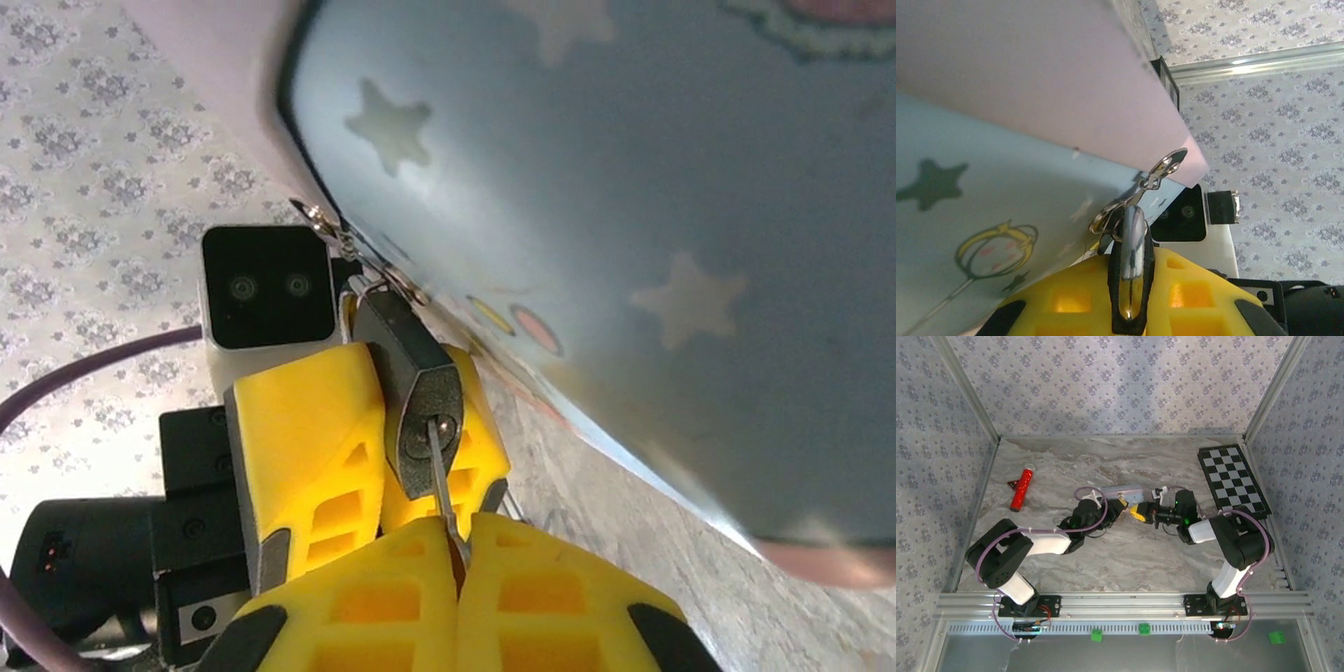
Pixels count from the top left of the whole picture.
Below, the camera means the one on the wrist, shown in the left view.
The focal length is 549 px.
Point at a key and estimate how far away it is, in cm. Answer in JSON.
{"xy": [441, 486], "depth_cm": 9.5}
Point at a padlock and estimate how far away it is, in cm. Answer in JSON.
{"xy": [420, 399], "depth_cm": 9.7}
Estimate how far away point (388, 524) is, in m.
0.12
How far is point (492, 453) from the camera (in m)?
0.12
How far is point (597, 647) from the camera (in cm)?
5.8
